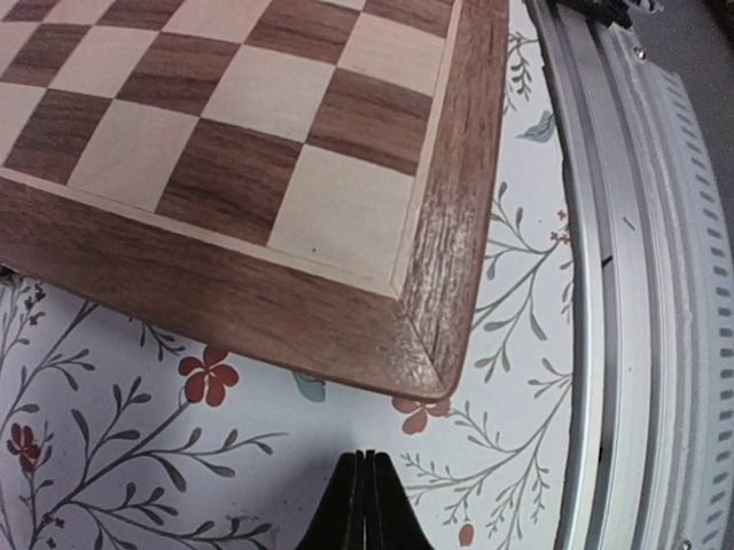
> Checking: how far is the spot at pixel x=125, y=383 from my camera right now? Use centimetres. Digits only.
9.7
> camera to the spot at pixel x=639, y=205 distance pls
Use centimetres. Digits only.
14.8
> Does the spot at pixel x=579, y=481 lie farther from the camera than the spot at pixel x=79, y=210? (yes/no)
Yes
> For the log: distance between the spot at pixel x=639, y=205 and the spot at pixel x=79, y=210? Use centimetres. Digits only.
20.9
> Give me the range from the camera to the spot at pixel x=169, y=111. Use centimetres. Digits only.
8.9
